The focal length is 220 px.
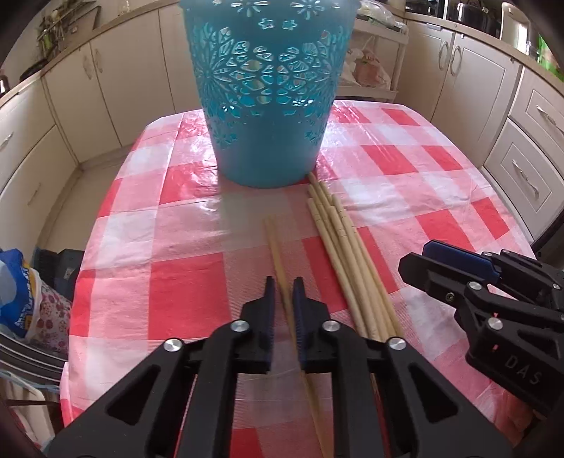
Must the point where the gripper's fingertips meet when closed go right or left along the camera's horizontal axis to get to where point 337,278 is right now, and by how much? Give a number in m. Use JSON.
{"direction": "right", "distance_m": 0.037}

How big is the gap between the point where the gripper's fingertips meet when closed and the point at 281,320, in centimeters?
2.2

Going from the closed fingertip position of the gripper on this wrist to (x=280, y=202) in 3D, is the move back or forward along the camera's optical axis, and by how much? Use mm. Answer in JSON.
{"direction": "forward", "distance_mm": 43}

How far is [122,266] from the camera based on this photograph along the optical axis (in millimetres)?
130

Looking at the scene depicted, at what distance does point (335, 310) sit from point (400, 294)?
0.048 metres

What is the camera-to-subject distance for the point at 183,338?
10.7 cm

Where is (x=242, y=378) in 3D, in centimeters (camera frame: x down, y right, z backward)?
(8.1, -2.0, -9.6)

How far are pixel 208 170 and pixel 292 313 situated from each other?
0.151 m

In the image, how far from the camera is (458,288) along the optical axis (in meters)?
0.074

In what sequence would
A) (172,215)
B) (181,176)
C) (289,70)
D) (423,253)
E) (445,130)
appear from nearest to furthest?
1. (289,70)
2. (423,253)
3. (172,215)
4. (181,176)
5. (445,130)

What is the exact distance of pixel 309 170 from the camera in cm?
19.1

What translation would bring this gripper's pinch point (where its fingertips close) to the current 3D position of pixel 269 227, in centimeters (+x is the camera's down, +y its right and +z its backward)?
(-3.6, -0.8, -2.8)

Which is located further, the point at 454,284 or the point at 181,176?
the point at 181,176

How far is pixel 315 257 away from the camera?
0.145 meters

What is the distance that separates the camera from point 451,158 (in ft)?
0.778

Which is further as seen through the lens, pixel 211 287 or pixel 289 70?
pixel 211 287

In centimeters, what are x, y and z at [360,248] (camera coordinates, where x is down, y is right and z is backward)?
(1.4, 5.6, -14.5)

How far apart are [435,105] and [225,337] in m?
1.047

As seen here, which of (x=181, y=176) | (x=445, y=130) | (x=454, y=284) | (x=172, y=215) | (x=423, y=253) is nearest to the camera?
(x=454, y=284)

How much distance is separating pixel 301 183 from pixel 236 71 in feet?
0.368

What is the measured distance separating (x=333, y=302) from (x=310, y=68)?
5.60 inches

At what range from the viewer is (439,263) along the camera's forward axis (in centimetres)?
9.1

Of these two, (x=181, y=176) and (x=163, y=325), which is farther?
(x=181, y=176)

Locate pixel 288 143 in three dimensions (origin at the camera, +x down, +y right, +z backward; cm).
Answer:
(-6.2, 0.6, -14.9)

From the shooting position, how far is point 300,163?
174 mm

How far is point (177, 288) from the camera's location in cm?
12.6
